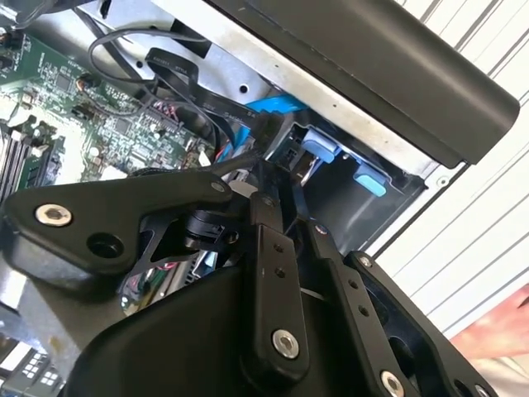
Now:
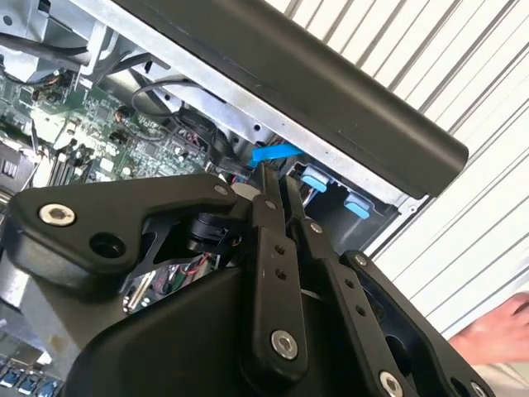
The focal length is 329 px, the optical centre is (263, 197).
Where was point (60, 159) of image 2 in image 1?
[15, 137]
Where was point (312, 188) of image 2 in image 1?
[314, 157]
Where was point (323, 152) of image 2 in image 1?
[331, 105]
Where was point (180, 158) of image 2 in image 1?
[156, 136]
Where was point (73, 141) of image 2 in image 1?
[32, 117]
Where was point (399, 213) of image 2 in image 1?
[426, 187]
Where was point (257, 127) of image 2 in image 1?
[244, 89]
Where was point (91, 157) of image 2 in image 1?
[53, 137]
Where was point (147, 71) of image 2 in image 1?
[104, 16]
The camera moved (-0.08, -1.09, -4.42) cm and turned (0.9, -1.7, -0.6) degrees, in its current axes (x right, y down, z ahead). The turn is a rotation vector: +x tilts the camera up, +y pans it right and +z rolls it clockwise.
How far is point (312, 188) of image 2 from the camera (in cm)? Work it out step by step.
Match in image 1: (314, 157)
Lens distortion: small
With the camera's turn undone = (314, 157) rotated by (-0.9, 1.7, 0.6) degrees = (324, 163)
Shift in y = 163 - 188 = -25 px
Pixels from centre = 163 - 197 = -34 px
Depth = (focal length × move down - pixels from centre × move ahead) / shift = (329 × (-1.09) - (-34) × (-4.42)) / (-25) = (-358.61 - 150.28) / (-25) = -508.89 / (-25) = 20.4 cm
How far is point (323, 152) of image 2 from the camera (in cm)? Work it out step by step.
Match in image 1: (331, 105)
Lens distortion: small
With the camera's turn undone = (331, 105) rotated by (-0.9, 1.7, 0.6) degrees = (342, 111)
Shift in y = 111 - 152 = -41 px
Pixels from centre = 111 - 197 = -86 px
Depth = (focal length × move down - pixels from centre × move ahead) / shift = (329 × (-1.09) - (-86) × (-4.42)) / (-41) = (-358.61 - 380.12) / (-41) = -738.73 / (-41) = 18.0 cm
